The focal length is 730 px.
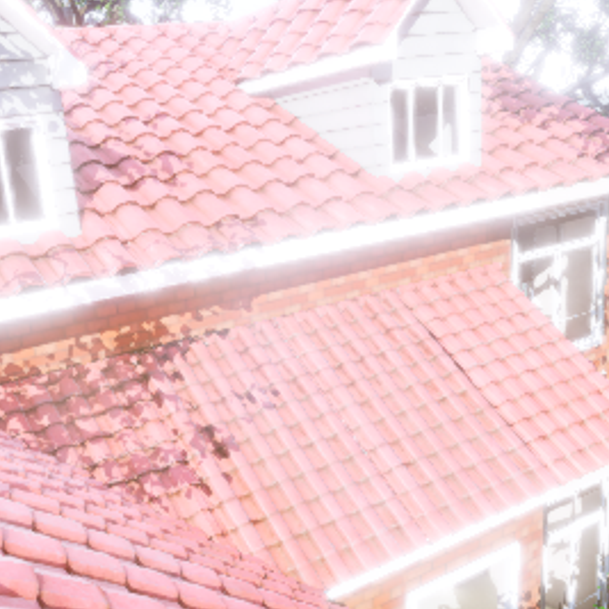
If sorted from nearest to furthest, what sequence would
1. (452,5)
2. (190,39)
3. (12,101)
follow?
(12,101)
(452,5)
(190,39)

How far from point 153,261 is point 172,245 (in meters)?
0.31

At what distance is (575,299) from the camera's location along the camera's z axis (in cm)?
1423

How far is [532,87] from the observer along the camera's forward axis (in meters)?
14.2

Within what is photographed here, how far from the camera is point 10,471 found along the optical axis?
5.07 m

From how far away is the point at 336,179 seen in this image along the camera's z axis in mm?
9668

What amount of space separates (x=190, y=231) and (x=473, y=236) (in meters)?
4.84

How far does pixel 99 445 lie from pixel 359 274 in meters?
4.38

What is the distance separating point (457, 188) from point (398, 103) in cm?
137

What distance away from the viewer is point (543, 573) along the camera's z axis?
9582 millimetres

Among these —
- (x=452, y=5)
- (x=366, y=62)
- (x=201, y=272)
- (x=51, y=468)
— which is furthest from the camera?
(x=452, y=5)

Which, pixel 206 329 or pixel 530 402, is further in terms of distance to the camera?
pixel 530 402

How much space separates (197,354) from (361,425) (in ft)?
6.59

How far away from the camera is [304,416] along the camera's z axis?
825 centimetres

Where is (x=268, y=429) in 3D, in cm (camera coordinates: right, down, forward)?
(-42, 138, 802)

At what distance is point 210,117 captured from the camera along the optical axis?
1050 centimetres

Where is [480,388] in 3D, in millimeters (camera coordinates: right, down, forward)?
(2070, 1081, 9662)

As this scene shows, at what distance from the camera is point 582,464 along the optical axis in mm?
9265

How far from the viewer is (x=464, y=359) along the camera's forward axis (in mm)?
9855

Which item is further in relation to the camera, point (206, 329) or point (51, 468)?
point (206, 329)

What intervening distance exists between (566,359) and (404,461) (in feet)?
11.0

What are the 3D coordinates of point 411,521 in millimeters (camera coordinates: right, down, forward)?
(1054, 2250, 7768)

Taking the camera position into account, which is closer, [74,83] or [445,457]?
[74,83]
